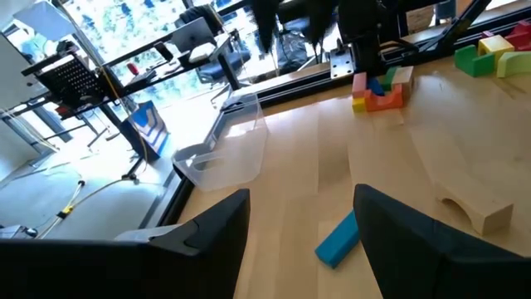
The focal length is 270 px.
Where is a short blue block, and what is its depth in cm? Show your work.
Pixel: (340, 242)
Edge pixels: (333, 232), (351, 248)
Size in the image = √((351 − 333)² + (248 − 232)²) = 24 px
Physical size ≈ 2.6 cm
Depth = focal length × physical size ÷ size in the image = 270 × 2.6 ÷ 24 = 29.2 cm
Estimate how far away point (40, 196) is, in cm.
308.4
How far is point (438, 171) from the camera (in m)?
0.331
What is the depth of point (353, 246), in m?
0.296
